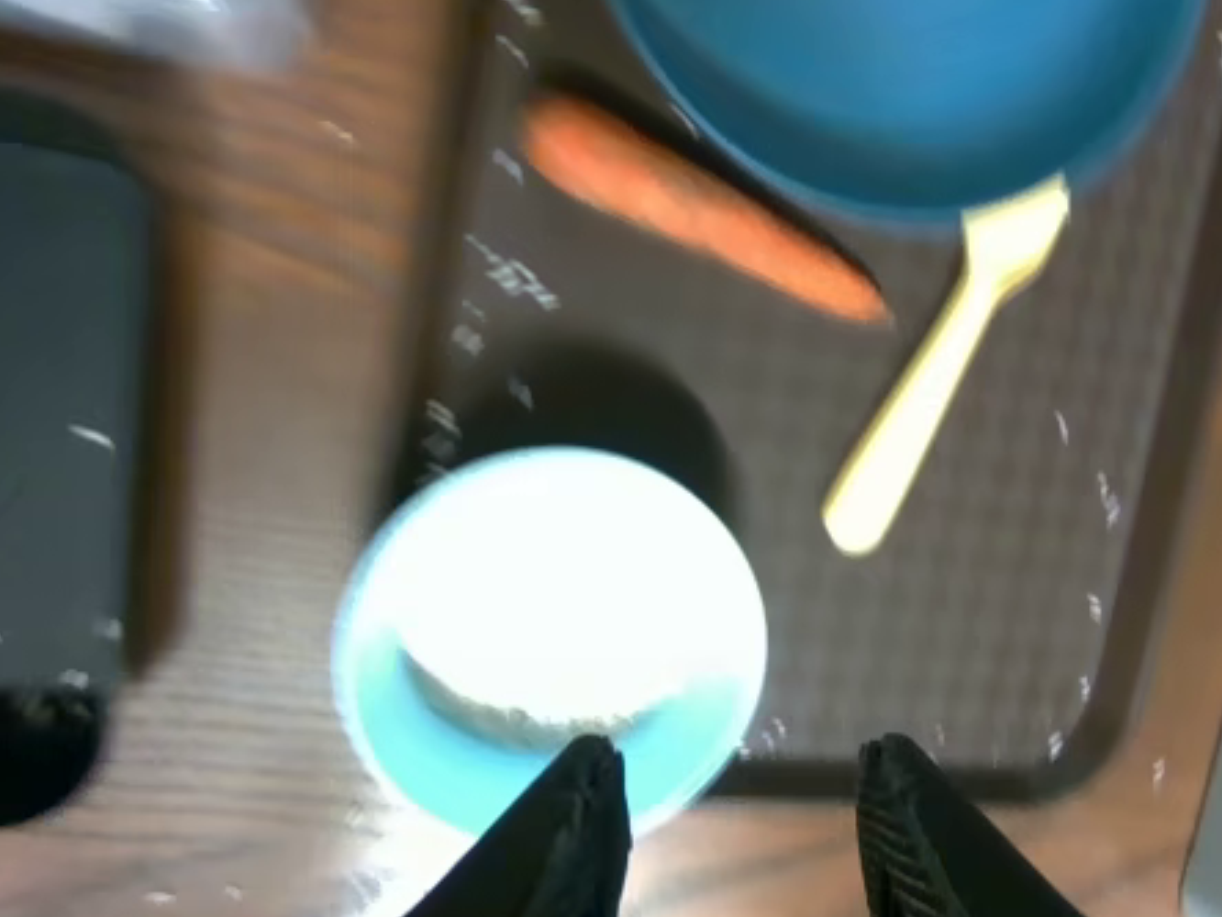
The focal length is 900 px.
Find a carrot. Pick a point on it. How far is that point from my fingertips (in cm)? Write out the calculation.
Where the fingertips would meet: at (724, 780), depth ≈ 9.5 cm
Carrot: at (595, 158), depth ≈ 26.1 cm
Ahead = object depth − fingertip depth = 26.1 − 9.5 = 16.6 cm
Right of the fingertips ≈ -3.9 cm
Down from the fingertips ≈ -12.3 cm
Total distance = √(ahead² + right² + down²) = √(16.6² + (-3.9)² + (-12.3)²) = 21.0 cm
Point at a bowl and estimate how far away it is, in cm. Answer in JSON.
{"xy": [557, 535], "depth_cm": 28.6}
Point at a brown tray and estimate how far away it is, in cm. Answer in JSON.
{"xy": [961, 640], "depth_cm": 34.9}
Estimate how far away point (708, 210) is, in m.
0.276
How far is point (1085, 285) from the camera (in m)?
0.341
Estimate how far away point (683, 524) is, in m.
0.270
